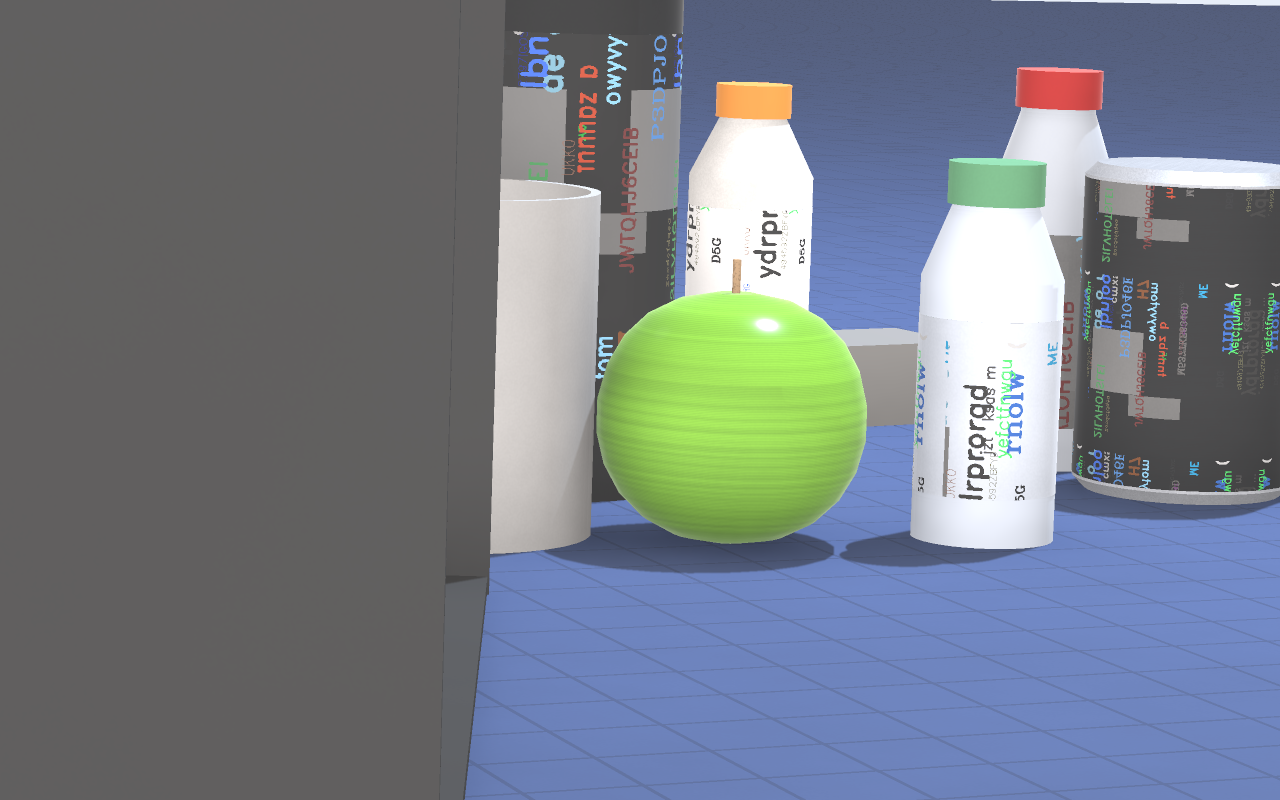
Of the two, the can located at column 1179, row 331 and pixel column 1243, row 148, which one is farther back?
pixel column 1243, row 148

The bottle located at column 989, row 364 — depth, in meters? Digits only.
1.23

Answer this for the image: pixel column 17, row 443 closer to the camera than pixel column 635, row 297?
yes

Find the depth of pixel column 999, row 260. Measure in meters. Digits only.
1.23

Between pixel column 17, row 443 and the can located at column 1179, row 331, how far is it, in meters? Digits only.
0.75

